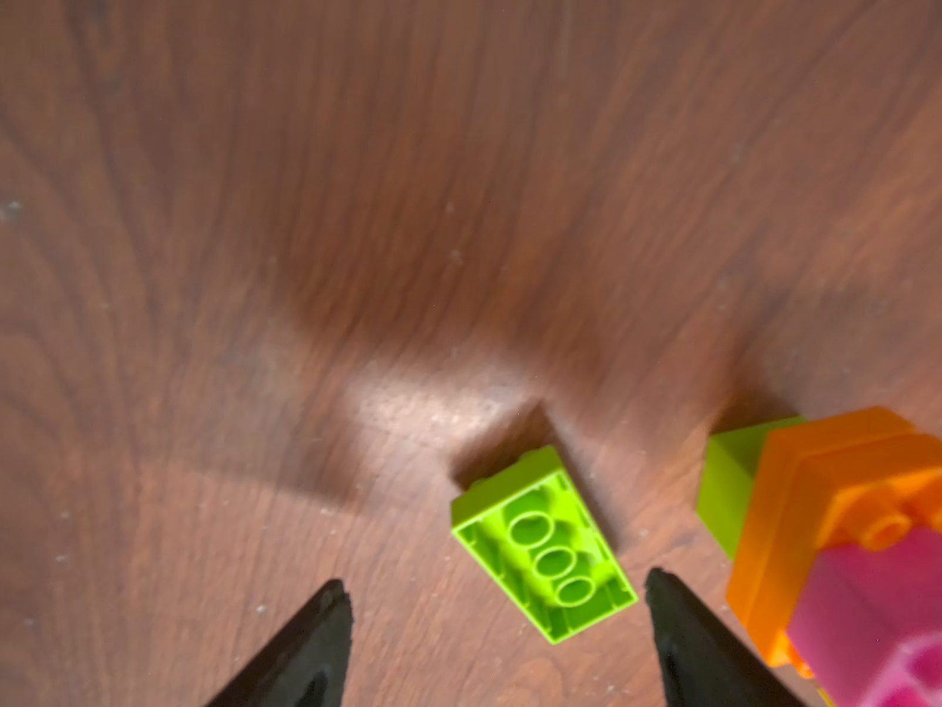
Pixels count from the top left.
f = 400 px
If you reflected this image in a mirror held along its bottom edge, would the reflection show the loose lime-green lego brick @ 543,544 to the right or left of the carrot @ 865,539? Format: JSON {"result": "left"}
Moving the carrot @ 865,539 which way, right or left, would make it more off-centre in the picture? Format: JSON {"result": "right"}
